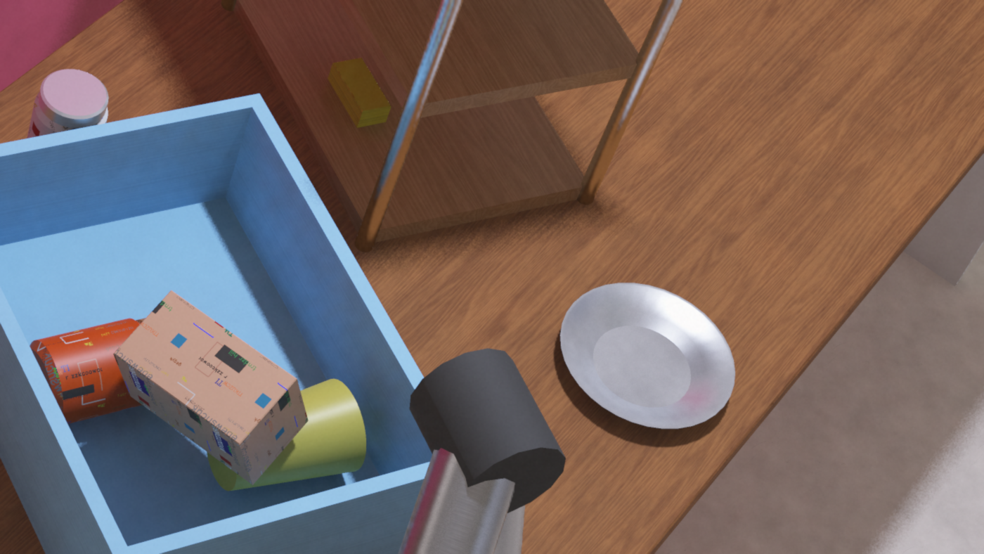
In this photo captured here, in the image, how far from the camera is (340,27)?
246.2 cm

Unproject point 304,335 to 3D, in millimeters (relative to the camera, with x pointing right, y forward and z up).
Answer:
(-158, 2228, -49)

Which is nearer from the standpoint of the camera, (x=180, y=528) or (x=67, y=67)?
(x=180, y=528)

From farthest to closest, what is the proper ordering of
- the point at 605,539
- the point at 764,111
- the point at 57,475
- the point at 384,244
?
the point at 764,111 → the point at 384,244 → the point at 605,539 → the point at 57,475

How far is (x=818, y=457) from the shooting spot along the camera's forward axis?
3223mm

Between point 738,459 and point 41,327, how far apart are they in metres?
1.233

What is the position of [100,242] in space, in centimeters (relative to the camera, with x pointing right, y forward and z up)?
(-33.1, 223.8, 2.9)

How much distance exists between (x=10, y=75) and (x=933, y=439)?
1.348 meters

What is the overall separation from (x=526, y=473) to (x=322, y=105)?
0.769 meters

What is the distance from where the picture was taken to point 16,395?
2.011 m

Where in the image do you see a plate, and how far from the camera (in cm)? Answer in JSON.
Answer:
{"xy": [647, 355], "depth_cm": 232.3}

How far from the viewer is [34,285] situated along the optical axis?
86.22 inches

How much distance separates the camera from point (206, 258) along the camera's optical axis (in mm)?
2259

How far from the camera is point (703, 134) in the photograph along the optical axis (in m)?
2.528

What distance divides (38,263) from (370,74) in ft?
1.226

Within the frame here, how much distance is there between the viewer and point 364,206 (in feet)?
7.632

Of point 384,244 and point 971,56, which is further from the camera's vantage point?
point 971,56

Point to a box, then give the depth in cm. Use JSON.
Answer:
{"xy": [211, 387], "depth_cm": 199.5}

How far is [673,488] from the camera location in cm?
224.0
